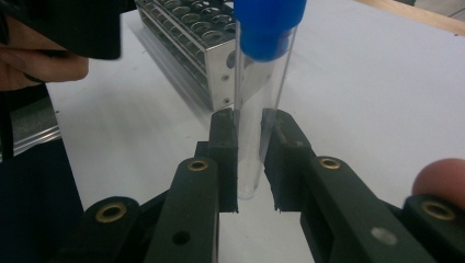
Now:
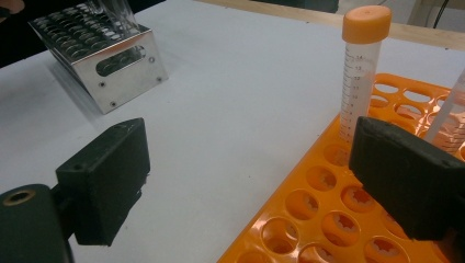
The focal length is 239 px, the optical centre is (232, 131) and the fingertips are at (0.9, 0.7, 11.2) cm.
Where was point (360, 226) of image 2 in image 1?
out of view
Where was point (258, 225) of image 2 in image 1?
out of view
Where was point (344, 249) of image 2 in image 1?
out of view
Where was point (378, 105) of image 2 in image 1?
out of view
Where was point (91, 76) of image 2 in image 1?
[219, 66]
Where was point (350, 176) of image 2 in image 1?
out of view
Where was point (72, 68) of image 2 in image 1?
[197, 51]
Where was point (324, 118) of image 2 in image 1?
out of view
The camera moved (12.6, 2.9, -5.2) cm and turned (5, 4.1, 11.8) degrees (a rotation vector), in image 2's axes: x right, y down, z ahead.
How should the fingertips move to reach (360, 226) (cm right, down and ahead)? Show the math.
Match in image 1: out of view, so can't triangulate
Estimated depth ≈ 12.4 cm
Right of the camera = (x - centre x) · depth / focal length = (360 - 232) · 12.4 / 239 = 6.6 cm
Down from the camera = (y - centre y) · depth / focal length = (226 - 131) · 12.4 / 239 = 4.9 cm
Offset = (right, down, depth) - fingertips = (6.6, 4.9, 12.4) - (0.9, 0.7, 11.2) = (5.7, 4.2, 1.2) cm
Between the fingers? no
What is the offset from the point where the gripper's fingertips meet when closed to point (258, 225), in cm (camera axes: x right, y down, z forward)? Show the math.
Match in image 1: out of view, so can't triangulate
Estimated depth ≈ 13.2 cm
Right of the camera = (x - centre x) · depth / focal length = (258 - 232) · 13.2 / 239 = 1.4 cm
Down from the camera = (y - centre y) · depth / focal length = (225 - 131) · 13.2 / 239 = 5.2 cm
Offset = (right, down, depth) - fingertips = (1.4, 5.2, 13.2) - (0.9, 0.7, 11.2) = (0.5, 4.5, 2.0) cm
Between the fingers? no
